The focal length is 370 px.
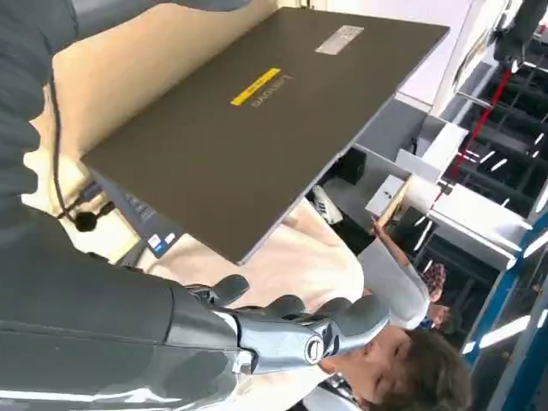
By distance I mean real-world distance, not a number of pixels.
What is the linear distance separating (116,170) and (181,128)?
7.9cm

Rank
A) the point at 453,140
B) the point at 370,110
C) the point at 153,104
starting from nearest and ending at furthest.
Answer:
the point at 370,110, the point at 153,104, the point at 453,140

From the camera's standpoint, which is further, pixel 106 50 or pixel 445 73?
pixel 445 73

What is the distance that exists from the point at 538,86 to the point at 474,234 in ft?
7.329

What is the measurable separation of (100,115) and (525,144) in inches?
239.48

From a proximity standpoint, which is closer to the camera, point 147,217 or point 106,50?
point 106,50

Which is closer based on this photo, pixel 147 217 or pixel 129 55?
pixel 129 55

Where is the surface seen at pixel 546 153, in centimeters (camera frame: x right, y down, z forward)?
(387.3, -73.8, 505.5)

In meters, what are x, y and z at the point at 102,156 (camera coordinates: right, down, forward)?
(-0.183, -0.053, 0.403)

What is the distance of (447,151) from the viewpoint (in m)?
4.897

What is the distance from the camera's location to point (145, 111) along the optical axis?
444mm

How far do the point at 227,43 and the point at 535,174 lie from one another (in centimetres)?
597.7

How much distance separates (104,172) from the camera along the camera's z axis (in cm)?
38.1

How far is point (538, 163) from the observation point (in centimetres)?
507.8

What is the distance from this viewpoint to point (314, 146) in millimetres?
330

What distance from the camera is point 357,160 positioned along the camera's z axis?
2.953m

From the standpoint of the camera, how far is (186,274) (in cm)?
66.4

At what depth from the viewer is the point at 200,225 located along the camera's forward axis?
0.992 feet

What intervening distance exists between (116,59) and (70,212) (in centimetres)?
18.2

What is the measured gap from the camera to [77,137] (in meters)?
0.402

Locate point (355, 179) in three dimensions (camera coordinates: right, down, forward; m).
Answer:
(0.674, -0.215, 3.021)

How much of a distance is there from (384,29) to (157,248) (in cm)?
45.4

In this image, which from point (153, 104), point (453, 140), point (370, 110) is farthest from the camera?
point (453, 140)
